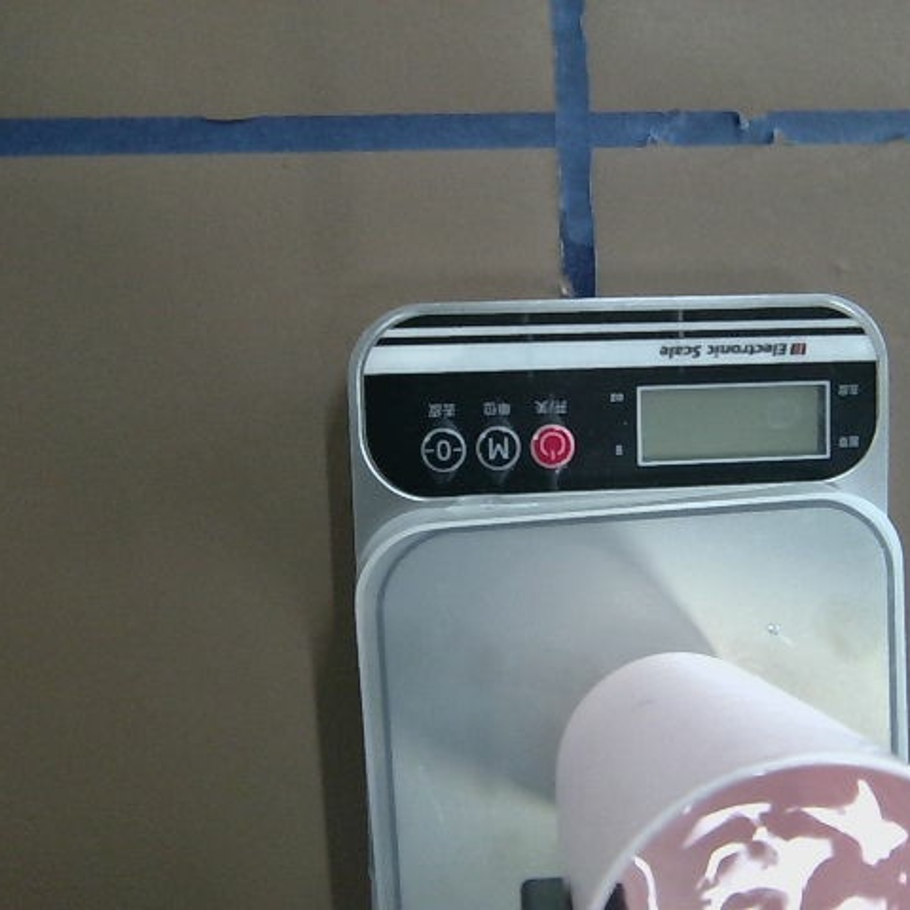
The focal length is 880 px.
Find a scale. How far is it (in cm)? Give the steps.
Pixel: (600, 484)
Edges: (356, 610), (900, 591)
Apparent size = √((900 - 356)² + (610 - 591)²) = 544 px
Real size ≈ 14.3 cm
Distance = focal length · real size / apparent size = 880 · 14.3 / 544 = 23.1 cm
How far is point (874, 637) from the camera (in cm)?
23.7
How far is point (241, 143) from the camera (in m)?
0.242
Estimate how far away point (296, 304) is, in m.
0.247
